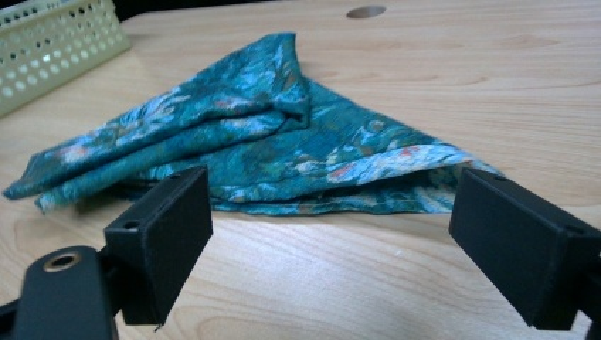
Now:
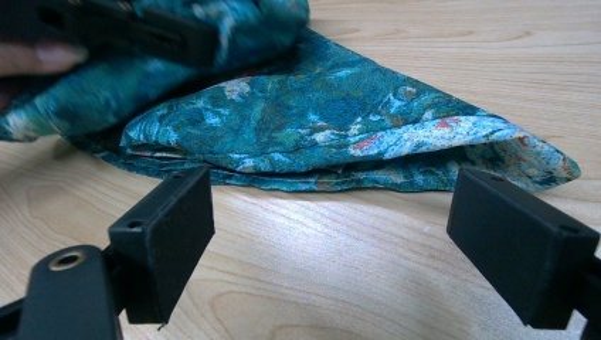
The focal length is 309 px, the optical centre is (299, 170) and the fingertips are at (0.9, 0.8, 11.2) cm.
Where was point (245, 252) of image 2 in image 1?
[231, 279]
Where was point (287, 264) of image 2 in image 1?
[270, 288]
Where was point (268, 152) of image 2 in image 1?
[257, 182]
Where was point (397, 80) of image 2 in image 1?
[368, 115]
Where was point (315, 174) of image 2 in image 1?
[298, 200]
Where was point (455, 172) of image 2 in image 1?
[421, 195]
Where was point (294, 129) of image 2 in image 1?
[280, 163]
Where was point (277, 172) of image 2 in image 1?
[264, 200]
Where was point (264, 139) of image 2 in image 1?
[252, 170]
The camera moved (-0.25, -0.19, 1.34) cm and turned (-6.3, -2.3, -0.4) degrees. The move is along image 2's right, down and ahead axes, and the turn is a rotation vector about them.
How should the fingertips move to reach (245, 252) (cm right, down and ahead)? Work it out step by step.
In image 1: (231, 279)
Lens distortion: small
Without the rotation = (231, 279) rotated by (6.3, 2.3, 0.4) degrees = (245, 241)
Shift in y = 241 - 252 = -11 px
Pixels from centre = 241 - 170 = 71 px
Depth = (focal length * move down - pixels from centre * move ahead) / shift = (309 * (-0.19) - 71 * 1.34) / (-11) = (-58.71 - 95.14) / (-11) = -153.85 / (-11) = 14.0 cm
Right of the camera = (x - centre x) * depth / focal length = (245 - 299) * 14.0 / 309 = -2.4 cm
Down from the camera = (y - centre y) * depth / focal length = (252 - 170) * 14.0 / 309 = 3.7 cm
From the fingertips = (right, down, depth) - fingertips = (-2.4, 3.7, 14.0) - (0.9, 0.8, 11.2) = (-3.3, 2.9, 2.8) cm
Is that point where the fingertips would close? no
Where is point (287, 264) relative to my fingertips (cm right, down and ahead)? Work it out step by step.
In image 1: (270, 288)
Lens distortion: small, but the shift is too small to rely on once the turn is undone
Depth: about 13.0 cm
Right of the camera = (x - centre x) * depth / focal length = (287 - 299) * 13.0 / 309 = -0.5 cm
Down from the camera = (y - centre y) * depth / focal length = (264 - 170) * 13.0 / 309 = 4.0 cm
From the fingertips = (right, down, depth) - fingertips = (-0.5, 4.0, 13.0) - (0.9, 0.8, 11.2) = (-1.4, 3.2, 1.8) cm
Is that point where the fingertips would close? no
